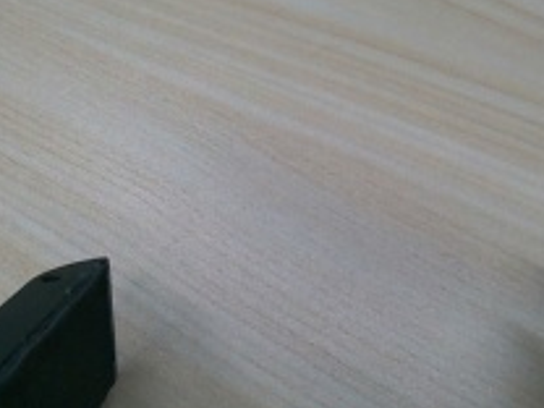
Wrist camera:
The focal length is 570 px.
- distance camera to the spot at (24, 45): 149 mm
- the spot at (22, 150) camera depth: 131 mm
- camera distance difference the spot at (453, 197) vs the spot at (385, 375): 20 mm
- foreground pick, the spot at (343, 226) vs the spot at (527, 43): the spot at (343, 226)
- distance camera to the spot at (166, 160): 128 mm
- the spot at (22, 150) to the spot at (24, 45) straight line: 34 mm
